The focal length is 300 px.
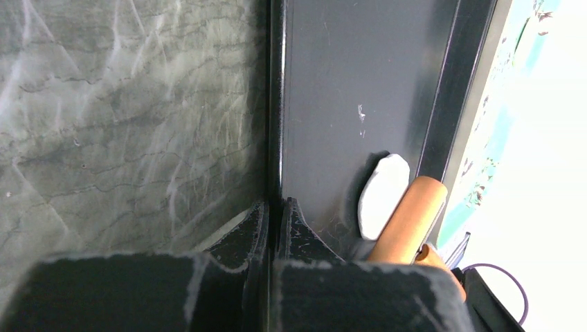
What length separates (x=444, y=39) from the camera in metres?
0.268

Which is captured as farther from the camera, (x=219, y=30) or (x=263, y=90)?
(x=263, y=90)

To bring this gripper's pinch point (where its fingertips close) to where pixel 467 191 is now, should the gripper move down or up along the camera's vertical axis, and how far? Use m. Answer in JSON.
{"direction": "down", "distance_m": 0.027}

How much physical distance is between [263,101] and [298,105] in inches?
1.02

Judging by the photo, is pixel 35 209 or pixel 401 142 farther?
pixel 401 142

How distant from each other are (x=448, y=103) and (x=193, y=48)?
0.278 metres

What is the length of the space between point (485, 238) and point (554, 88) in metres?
0.379

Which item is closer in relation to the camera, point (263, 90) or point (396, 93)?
point (263, 90)

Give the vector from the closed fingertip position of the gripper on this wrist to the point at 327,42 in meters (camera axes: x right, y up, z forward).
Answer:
(0.025, 0.085, 0.010)

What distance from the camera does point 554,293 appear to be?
668mm

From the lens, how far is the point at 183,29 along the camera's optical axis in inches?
4.00

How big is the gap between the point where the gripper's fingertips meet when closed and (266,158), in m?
0.024

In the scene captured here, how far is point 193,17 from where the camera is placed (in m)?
0.103

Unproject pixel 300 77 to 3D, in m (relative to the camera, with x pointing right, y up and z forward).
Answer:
(0.004, 0.046, 0.152)

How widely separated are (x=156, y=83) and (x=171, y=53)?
0.037ft

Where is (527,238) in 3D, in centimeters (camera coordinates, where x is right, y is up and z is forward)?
(54.1, -16.4, 68.1)

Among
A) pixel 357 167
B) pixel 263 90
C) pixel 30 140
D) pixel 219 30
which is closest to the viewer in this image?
pixel 30 140

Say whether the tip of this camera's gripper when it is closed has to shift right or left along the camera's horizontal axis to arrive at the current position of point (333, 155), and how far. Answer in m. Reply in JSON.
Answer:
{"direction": "right", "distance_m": 0.033}

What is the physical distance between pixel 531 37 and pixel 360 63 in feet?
1.573

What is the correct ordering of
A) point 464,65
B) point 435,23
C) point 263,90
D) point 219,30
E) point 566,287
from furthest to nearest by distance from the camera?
point 566,287 > point 464,65 > point 435,23 > point 263,90 > point 219,30

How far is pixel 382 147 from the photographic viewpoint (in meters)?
0.244

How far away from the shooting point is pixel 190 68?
4.25 inches

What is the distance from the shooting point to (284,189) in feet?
0.526

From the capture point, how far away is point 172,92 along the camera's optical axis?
0.349 ft

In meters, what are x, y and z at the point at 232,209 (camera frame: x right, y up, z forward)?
(-0.029, -0.020, 0.146)

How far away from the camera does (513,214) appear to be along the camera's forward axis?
0.690 m

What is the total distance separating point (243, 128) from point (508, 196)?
0.766 meters
